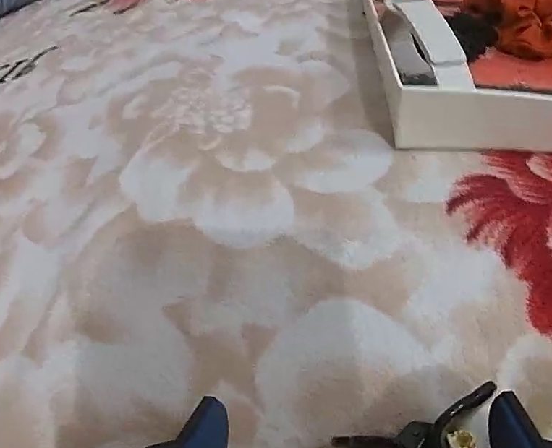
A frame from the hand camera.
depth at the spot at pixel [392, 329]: 6 inches.
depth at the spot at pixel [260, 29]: 13 inches.
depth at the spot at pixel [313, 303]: 6 inches.
